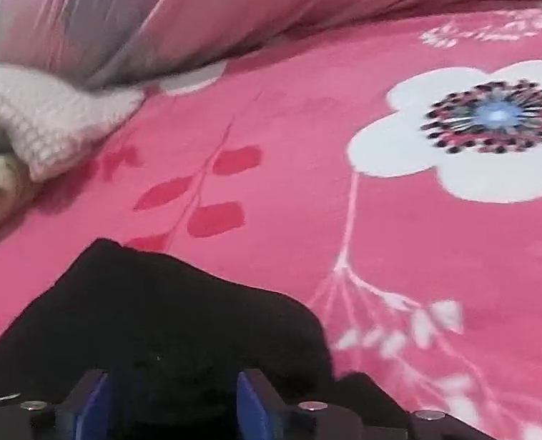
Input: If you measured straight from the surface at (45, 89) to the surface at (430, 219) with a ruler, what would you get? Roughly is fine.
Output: 0.45 m
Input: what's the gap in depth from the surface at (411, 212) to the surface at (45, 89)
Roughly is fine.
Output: Depth difference is 0.21 m.
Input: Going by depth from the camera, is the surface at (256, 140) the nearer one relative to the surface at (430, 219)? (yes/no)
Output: No
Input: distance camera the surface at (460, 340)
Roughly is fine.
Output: Estimated at 0.24 m.
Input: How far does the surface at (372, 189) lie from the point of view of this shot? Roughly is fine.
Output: 0.39 m.
